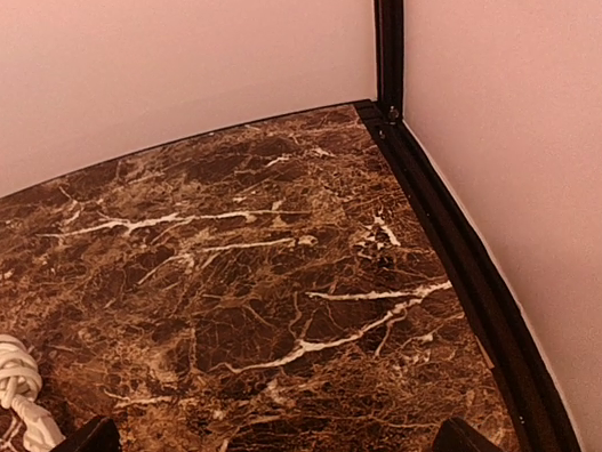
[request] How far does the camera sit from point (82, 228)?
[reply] About 39.8 centimeters from the camera.
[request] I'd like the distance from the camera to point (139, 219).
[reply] Approximately 39.5 centimeters.
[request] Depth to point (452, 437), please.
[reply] Close to 8.5 centimeters.
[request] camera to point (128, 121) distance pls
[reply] The camera is 48.7 centimeters from point (128, 121).
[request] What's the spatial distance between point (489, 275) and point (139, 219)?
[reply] 35.0 centimeters
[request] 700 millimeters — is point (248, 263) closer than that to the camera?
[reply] yes
